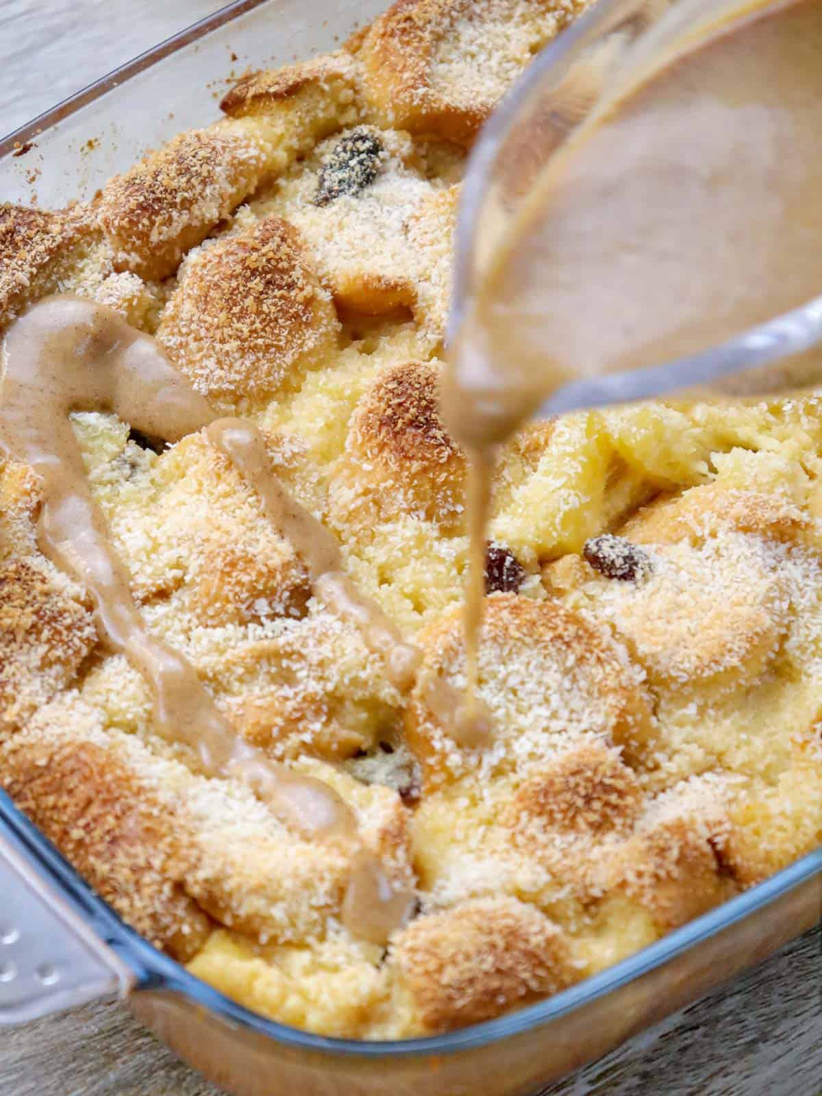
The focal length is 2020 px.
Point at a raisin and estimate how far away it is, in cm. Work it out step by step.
Position in the image: (350, 166)
Edge pixels: (318, 205), (375, 135)
Size in the image = √((375 − 318)² + (205 − 135)²) = 90 px
Physical size ≈ 2.0 cm
Depth = focal length × physical size / size in the image = 2020 × 2.0 / 90 = 44.9 cm
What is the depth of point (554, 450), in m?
0.402
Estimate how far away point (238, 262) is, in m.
0.419
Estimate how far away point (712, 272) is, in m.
0.339
